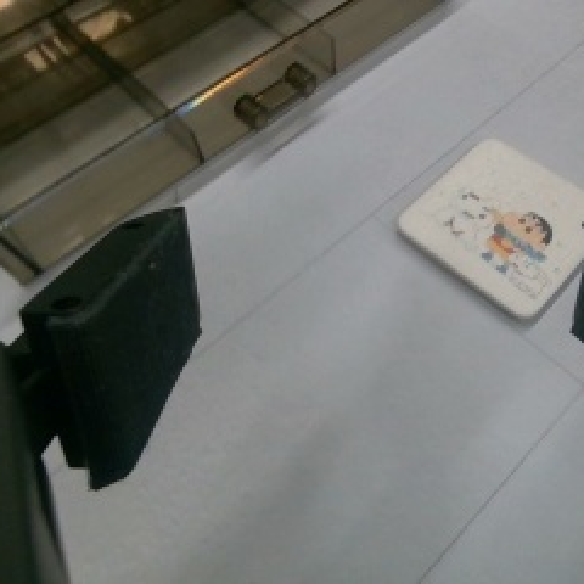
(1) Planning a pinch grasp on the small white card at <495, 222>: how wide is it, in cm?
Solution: 5.6 centimetres
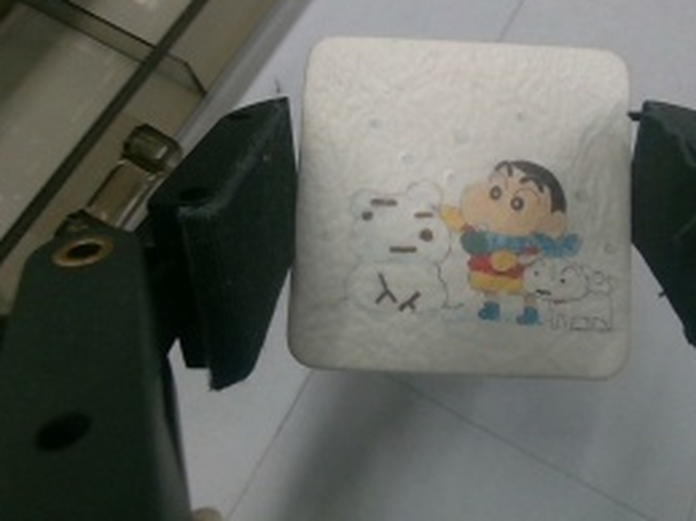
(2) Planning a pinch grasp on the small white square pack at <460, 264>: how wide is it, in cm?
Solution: 5.2 centimetres
